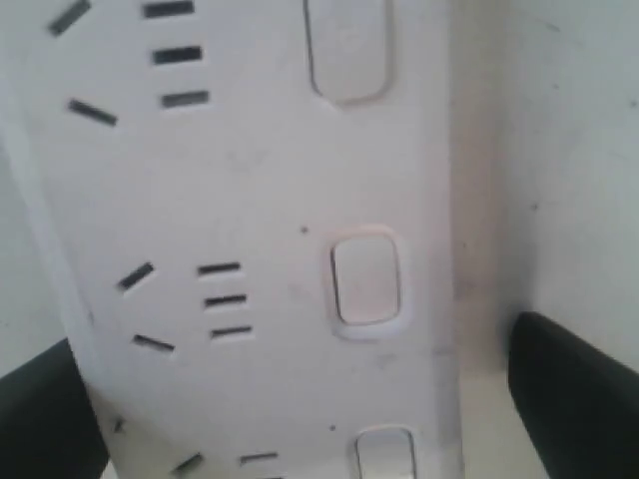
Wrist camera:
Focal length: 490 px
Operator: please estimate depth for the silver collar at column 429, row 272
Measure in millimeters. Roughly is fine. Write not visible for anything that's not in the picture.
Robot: not visible
Operator: How far is the switch at column 366, row 280 from where the picture was taken? Measure in millimeters. Roughly is fine. Write not visible for anything that's not in the picture.
Robot: 87 mm.
Operator: What's the as-the-crow-flies distance from the surface at column 193, row 397 to the surface at column 603, row 274? Measure in millimeters. Roughly is fine.
Robot: 95 mm.
